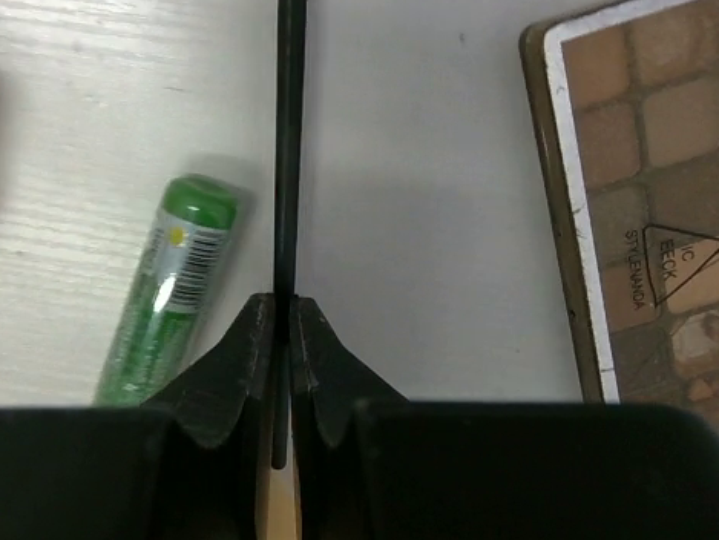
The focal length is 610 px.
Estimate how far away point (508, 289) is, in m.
0.16
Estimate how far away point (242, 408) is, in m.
0.08
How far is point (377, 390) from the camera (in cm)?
8.5
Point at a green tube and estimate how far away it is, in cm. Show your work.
Location: (175, 286)
Opposite edges: (132, 283), (203, 308)
Size in pixels = sqrt((203 - 132)^2 + (308 - 283)^2) = 75 px
Physical size: about 1.7 cm
Distance from the camera = focal length * physical size / size in pixels = 610 * 1.7 / 75 = 13.8 cm
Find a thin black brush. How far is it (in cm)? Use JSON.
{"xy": [288, 86], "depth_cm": 13.9}
